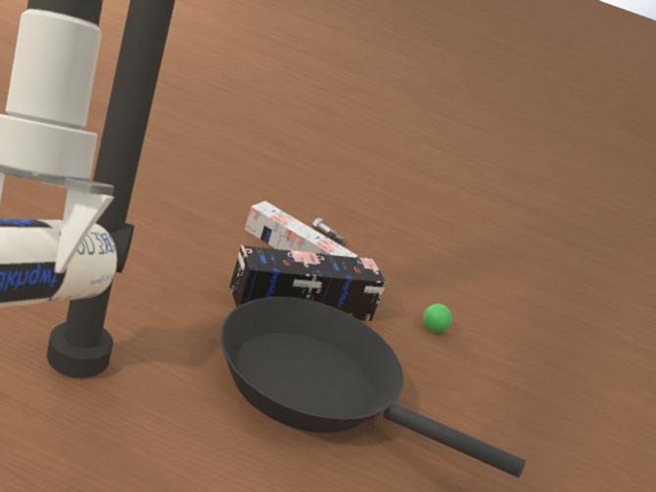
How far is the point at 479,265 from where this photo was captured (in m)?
1.524

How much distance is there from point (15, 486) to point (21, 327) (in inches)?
9.87

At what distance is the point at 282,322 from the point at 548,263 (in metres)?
0.676

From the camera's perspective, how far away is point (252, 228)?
1.369 metres

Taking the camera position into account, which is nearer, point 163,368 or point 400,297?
point 163,368

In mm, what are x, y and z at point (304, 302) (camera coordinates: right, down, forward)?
(-33, 77, 1162)

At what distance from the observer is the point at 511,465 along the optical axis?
3.115ft

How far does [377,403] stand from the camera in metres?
1.064

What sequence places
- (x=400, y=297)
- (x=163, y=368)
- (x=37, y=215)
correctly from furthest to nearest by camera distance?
(x=400, y=297)
(x=37, y=215)
(x=163, y=368)

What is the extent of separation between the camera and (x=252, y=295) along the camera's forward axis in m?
1.162

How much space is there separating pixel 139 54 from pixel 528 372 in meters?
0.753

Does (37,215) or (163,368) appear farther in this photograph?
(37,215)

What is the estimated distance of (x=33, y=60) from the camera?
1.596 feet

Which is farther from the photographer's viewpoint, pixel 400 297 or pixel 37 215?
pixel 400 297

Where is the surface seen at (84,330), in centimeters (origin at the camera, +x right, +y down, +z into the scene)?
(-27.4, 9.5, 94.3)

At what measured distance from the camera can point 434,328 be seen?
125.9cm

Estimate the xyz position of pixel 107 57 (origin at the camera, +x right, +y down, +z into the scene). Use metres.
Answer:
(-0.492, -0.422, 1.875)

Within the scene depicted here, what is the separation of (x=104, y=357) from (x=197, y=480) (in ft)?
0.615

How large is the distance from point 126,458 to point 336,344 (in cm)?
36.9

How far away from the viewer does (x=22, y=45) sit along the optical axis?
490 millimetres

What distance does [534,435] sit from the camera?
3.700 feet

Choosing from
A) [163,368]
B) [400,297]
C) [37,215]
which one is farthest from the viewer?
[400,297]

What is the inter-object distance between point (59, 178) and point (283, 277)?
2.223 ft
